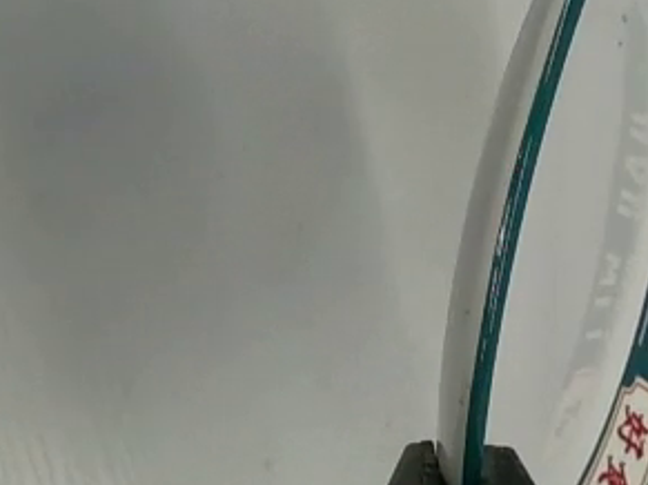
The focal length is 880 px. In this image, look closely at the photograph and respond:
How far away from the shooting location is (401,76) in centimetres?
43.7

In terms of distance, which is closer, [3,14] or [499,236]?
[499,236]

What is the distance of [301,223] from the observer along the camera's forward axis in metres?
0.41

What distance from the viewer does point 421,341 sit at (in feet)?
1.42

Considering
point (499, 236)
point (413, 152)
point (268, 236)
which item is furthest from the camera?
point (413, 152)

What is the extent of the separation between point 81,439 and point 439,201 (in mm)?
202

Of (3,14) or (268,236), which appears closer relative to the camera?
(3,14)

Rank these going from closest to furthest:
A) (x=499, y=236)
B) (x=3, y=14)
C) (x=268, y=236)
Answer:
1. (x=499, y=236)
2. (x=3, y=14)
3. (x=268, y=236)

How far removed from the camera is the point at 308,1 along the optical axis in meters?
0.41

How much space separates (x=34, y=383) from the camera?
34.8cm

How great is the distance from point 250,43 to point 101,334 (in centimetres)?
14.0

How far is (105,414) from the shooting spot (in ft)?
1.18

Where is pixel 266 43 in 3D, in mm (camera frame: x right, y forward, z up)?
(-24, 402, 86)

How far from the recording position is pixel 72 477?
13.84 inches

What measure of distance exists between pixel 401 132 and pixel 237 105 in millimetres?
85

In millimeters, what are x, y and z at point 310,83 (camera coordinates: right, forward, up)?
(-5, 413, 72)

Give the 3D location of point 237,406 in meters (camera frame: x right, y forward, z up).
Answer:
(-0.037, 0.385, -0.071)

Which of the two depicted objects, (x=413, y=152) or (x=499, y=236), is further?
(x=413, y=152)

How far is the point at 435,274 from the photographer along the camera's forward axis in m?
0.44

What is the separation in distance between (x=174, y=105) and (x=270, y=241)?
0.226 feet

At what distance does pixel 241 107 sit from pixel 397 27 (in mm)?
94

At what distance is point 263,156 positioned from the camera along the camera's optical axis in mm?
399

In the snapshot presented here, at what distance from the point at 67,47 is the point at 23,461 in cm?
15.9
